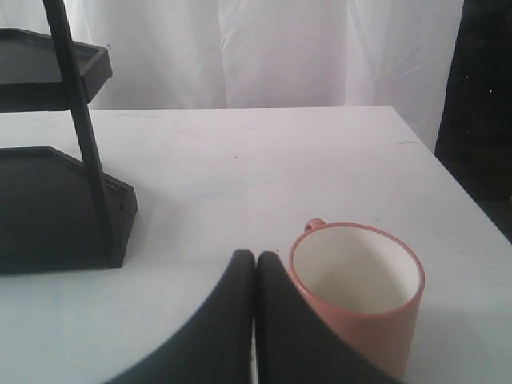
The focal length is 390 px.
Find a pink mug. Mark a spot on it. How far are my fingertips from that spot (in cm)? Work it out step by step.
Where the fingertips would meet: pixel (253, 279), depth ≈ 12.0 cm
Pink mug: pixel (364, 301), depth ≈ 29.3 cm
Forward = object depth − fingertip depth = 29.3 − 12.0 = 17.3 cm
Right of the fingertips ≈ 8.1 cm
Down from the fingertips ≈ 6.1 cm
Straight-line distance = √(forward² + right² + down²) = √(17.3² + 8.1² + 6.1²) = 20.1 cm
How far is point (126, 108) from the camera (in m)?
0.80
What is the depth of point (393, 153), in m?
0.56
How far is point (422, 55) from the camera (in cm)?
73.9
